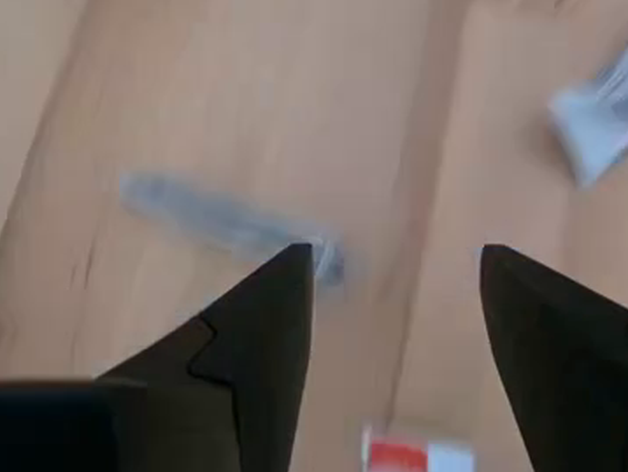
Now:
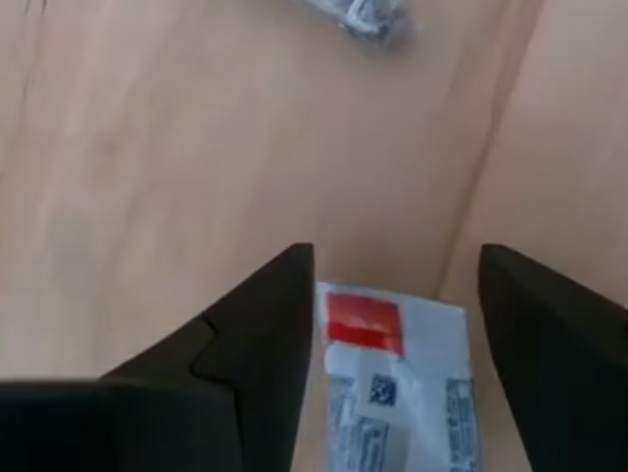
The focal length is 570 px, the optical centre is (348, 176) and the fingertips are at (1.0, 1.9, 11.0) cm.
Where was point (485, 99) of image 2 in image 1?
[399, 305]
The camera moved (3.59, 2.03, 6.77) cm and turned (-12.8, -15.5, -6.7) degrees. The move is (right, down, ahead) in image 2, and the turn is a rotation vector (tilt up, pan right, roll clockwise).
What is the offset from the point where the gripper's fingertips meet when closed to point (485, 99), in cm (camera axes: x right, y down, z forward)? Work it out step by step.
Match in image 1: (399, 305)
Lens distortion: small
Without the rotation = (399, 305) rotated by (12.8, 15.5, 6.7) degrees = (550, 193)
Disparity in y = 193 − 99 = 94 px
Pixels from centre = 193 − 176 = 17 px
Depth = (focal length × move down − pixels from centre × move ahead) ÷ disparity = (570 × 2.03 − 17 × 6.77) ÷ 94 = (1157.1 − 115.09) ÷ 94 = 1042.01 ÷ 94 = 11.1 cm
Right of the camera = (x − centre x) × depth ÷ focal length = (485 − 348) × 11.1 ÷ 570 = 2.7 cm
Down from the camera = (y − centre y) × depth ÷ focal length = (99 − 176) × 11.1 ÷ 570 = -1.5 cm
Offset = (right, down, depth) − fingertips = (2.7, -1.5, 11.1) − (1.0, 1.9, 11.0) = (1.7, -3.4, 0.1) cm
Would the fingertips close on that exact spot? no
